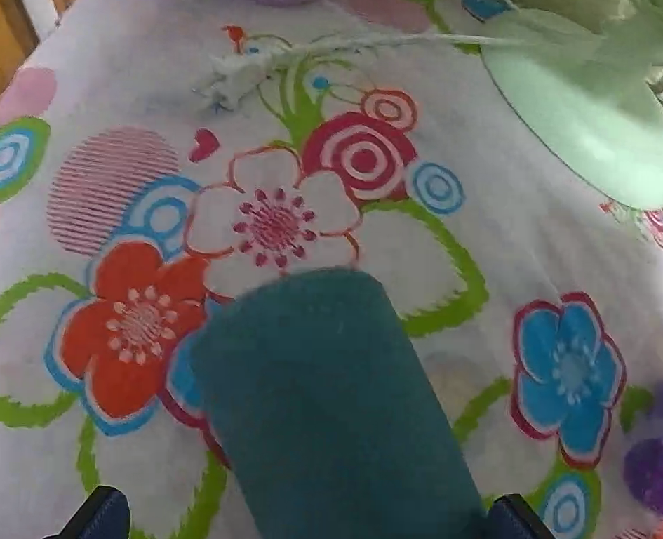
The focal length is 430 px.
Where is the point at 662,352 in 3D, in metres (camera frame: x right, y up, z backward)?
(0.195, -0.035, -0.195)

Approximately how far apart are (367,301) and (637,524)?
0.644ft

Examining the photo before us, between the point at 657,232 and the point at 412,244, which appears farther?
the point at 657,232

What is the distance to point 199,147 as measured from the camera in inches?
7.17

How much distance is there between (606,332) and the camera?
189 millimetres

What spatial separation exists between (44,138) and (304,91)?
130mm

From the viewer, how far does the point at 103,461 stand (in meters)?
0.129

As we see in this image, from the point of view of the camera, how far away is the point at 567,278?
0.195 m

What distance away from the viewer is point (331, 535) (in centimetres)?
9.2

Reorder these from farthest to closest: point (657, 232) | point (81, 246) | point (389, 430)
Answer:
point (657, 232) > point (81, 246) > point (389, 430)

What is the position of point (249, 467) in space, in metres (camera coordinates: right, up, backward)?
(-0.022, -0.053, -0.106)

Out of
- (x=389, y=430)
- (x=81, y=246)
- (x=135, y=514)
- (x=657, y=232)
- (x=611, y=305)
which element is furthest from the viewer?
(x=657, y=232)

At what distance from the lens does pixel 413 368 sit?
0.122m

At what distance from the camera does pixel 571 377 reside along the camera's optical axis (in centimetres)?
17.6

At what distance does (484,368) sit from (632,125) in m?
0.210

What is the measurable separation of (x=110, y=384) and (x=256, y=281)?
68 millimetres

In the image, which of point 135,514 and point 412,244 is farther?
point 412,244

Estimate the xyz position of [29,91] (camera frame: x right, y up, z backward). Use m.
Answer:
(-0.161, 0.111, -0.183)

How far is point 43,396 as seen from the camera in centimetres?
13.3

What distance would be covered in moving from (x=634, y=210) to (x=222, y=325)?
25.9 cm

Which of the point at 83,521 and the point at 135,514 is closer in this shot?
the point at 83,521

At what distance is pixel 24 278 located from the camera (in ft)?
0.485

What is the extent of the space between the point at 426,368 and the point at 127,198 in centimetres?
14.2
